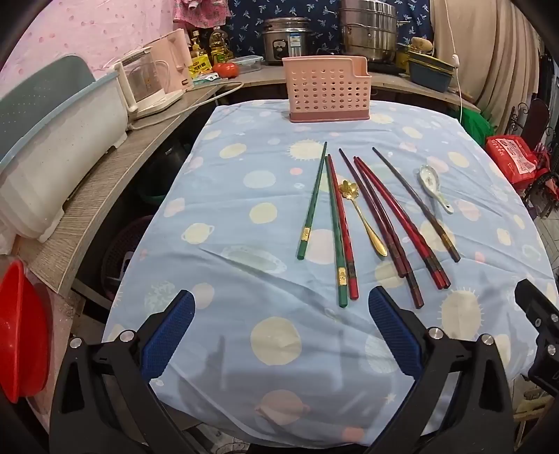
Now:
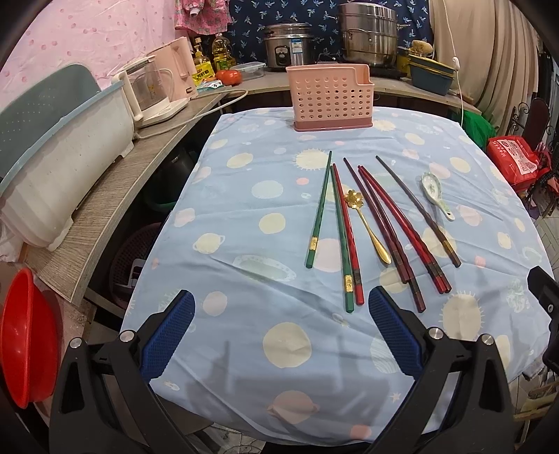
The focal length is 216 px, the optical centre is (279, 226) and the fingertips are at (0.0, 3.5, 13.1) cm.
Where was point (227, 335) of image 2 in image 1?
[216, 331]
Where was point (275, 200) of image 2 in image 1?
[267, 190]
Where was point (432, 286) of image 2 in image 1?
[430, 281]
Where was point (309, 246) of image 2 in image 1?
[301, 236]
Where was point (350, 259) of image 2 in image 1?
[344, 251]
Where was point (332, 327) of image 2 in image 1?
[324, 323]
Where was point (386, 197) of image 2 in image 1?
[383, 189]
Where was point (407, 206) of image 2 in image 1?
[404, 198]
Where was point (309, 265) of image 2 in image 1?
[300, 256]
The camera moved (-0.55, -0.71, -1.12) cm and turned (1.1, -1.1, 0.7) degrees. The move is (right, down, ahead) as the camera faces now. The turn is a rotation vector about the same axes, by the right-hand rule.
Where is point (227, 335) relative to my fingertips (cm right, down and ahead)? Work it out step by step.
Match in image 1: (216, 331)
Lens distortion: too large to triangulate
Depth by eye ≈ 19.4 cm
Right of the camera ≈ -5.4 cm
Down from the camera ≈ 11.1 cm
Offset = (right, down, depth) - fingertips = (-5.4, 11.1, 19.4) - (0.0, 3.5, 13.1) = (-5.4, 7.6, 6.3) cm
Would closing now pinch that exact spot? no
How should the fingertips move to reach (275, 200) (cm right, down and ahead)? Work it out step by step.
Match in image 1: (267, 190)
Lens distortion: small
Without the rotation = (267, 190) rotated by (-1.1, 1.1, -0.7) degrees = (271, 194)
Shift in y = 194 - 200 = -6 px, too small to triangulate
Depth by eye ≈ 31.0 cm
Right of the camera = (x - centre x) * depth / focal length = (275 - 279) * 31.0 / 216 = -0.6 cm
Down from the camera = (y - centre y) * depth / focal length = (200 - 226) * 31.0 / 216 = -3.7 cm
Offset = (right, down, depth) - fingertips = (-0.6, -3.7, 31.0) - (0.0, 3.5, 13.1) = (-0.6, -7.2, 17.9) cm
Would closing now pinch that exact spot? no
